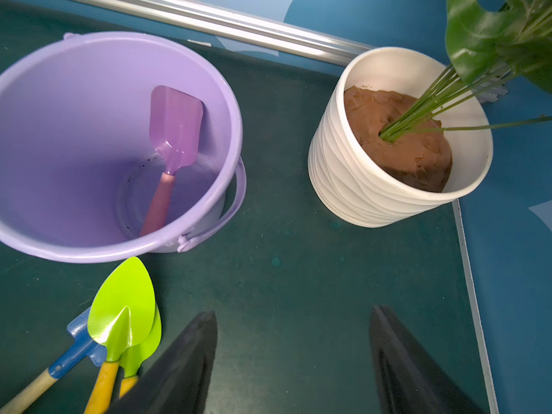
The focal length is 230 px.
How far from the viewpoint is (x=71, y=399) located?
0.947 ft

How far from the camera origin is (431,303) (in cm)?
38.3

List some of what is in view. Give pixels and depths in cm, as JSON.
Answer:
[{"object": "lilac bucket", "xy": [41, 144], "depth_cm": 23.4}, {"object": "mat", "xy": [291, 250], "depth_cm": 37.6}]

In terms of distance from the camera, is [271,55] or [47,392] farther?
[271,55]

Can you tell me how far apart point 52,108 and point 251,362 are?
1.168ft

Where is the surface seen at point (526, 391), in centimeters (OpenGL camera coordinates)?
(33.4, -22.9, -31.1)

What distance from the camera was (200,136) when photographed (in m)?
0.33

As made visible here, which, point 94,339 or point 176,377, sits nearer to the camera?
point 176,377

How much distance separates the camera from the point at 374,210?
0.29 m

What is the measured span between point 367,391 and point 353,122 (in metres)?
0.35

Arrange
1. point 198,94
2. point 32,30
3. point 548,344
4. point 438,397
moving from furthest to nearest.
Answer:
point 32,30
point 548,344
point 198,94
point 438,397

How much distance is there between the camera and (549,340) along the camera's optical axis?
293mm

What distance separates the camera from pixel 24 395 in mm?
277

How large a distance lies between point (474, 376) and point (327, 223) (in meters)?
0.31

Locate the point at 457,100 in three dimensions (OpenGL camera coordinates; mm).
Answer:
(242, 132, -296)

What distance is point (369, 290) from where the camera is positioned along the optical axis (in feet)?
1.23

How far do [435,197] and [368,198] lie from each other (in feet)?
0.22

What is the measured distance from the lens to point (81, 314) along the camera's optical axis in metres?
0.30
